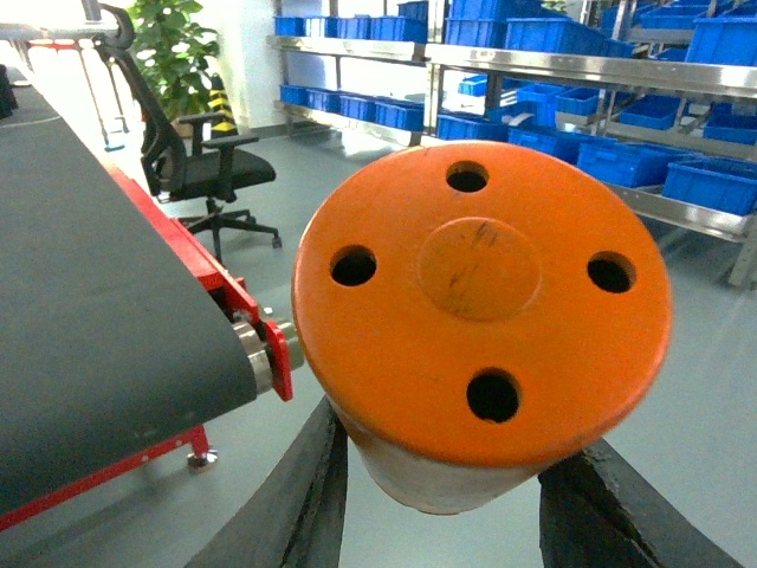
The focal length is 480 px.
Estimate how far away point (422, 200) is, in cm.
6.6
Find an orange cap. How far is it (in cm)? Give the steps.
Position in the image: (479, 309)
Opposite edges: (481, 142), (481, 466)
Apparent size = 466 - 142 = 324 px
True size ≈ 4.5 cm
Distance = focal length · true size / apparent size = 480 · 4.5 / 324 = 6.7 cm
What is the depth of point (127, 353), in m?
0.454
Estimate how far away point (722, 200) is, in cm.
202.5
